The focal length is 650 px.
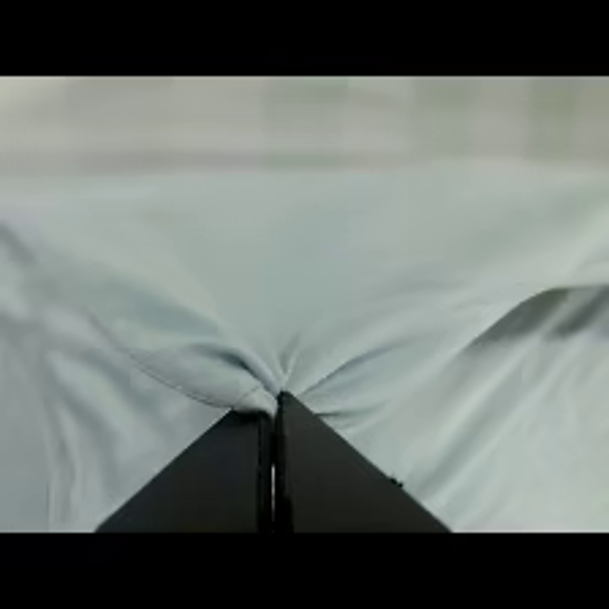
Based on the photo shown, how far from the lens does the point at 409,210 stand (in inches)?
12.19

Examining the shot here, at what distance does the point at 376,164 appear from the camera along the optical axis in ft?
0.963

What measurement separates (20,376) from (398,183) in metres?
0.183

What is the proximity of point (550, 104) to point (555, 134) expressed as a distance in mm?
17

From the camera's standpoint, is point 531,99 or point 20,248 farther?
point 531,99

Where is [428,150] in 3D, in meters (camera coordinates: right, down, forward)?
(0.067, -0.077, 0.305)

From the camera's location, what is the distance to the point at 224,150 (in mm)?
259

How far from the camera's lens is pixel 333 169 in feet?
0.932

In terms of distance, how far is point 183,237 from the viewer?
0.859 ft

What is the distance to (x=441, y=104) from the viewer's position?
30.1 cm

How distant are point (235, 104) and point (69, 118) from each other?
6.3cm

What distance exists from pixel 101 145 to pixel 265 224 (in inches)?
2.90

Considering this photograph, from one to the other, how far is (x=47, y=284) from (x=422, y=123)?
179mm

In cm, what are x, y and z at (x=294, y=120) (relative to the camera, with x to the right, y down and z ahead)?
(0.5, -8.0, 26.9)

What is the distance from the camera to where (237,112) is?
10.11 inches

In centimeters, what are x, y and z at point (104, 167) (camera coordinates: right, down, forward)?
(-6.6, -5.4, 24.0)

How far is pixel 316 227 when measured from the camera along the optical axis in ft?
0.945

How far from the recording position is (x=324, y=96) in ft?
0.892
